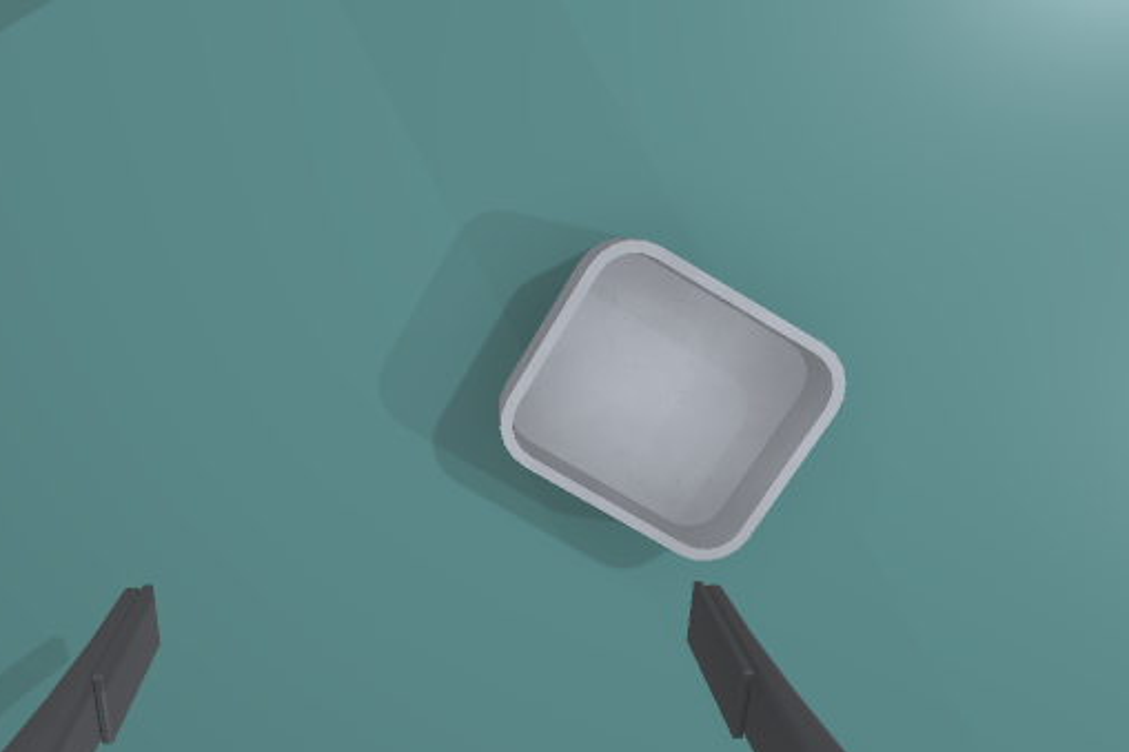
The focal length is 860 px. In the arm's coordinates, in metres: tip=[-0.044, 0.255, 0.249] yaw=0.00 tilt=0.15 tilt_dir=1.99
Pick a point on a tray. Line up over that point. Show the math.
Tray: at (668, 398)
Spot straight below the gripper: (456, 375)
Gap right in the picture ≈ 0.086 m
Gap up in the picture ≈ -0.008 m
Picture right, in the arm's axes = (cos(yaw), sin(yaw)) = (cos(0.00), sin(0.00)) = (1.000, 0.000)
Picture up, in the arm's axes = (-sin(yaw), cos(yaw)) = (0.000, 1.000)
Move = gap right × picture right + gap up × picture up = 0.086 × (1.000, 0.000) + (-0.008) × (0.000, 1.000) = (0.086, -0.008) m
Target = tip + move = (-0.044, 0.255) + (0.086, -0.008) = (0.042, 0.247) m
Distance to move = √(0.086² + (-0.008)²) = 0.086 m
Already lined up (within 0.02 m)? 0.086 ≥ 0.02, so no
